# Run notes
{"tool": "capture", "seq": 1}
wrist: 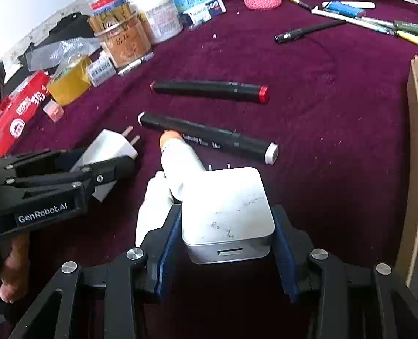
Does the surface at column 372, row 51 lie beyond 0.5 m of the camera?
No
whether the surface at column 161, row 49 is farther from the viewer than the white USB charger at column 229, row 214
Yes
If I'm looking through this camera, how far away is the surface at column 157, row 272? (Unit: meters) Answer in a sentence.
Its depth is about 0.075 m.
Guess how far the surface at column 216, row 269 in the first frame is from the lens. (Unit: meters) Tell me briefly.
0.130 m or so.
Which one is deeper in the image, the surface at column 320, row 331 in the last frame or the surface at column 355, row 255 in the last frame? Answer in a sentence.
That's the surface at column 355, row 255 in the last frame.
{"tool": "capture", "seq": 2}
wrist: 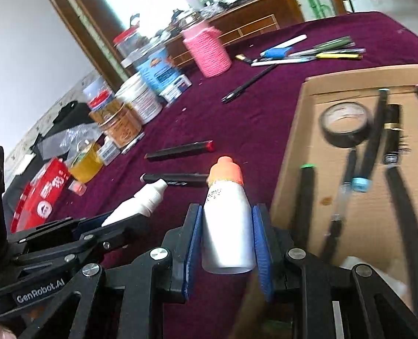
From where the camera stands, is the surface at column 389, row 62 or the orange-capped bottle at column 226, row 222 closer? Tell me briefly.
Should be the orange-capped bottle at column 226, row 222.
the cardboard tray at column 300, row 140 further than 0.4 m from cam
No
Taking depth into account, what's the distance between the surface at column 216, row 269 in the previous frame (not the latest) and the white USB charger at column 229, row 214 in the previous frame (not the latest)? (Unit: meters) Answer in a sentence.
They're about 0.044 m apart.
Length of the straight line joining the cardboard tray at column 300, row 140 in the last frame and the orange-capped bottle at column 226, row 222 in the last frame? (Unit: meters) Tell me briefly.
Around 0.142 m, point to point.
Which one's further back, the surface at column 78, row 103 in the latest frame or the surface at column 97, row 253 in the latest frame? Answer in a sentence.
The surface at column 78, row 103 in the latest frame lies farther out.
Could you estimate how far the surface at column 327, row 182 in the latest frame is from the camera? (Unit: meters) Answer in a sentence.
I'd say 0.189 m.
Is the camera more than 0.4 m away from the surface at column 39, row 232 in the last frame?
No
